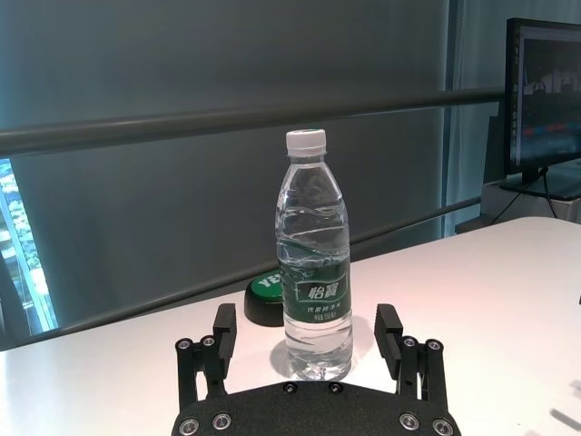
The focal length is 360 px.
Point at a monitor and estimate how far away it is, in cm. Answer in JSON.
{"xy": [545, 90], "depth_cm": 90.0}
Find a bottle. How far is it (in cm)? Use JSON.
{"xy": [313, 272], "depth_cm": 28.9}
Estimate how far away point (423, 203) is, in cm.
141.2
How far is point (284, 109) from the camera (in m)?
0.75
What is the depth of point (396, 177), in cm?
130.3
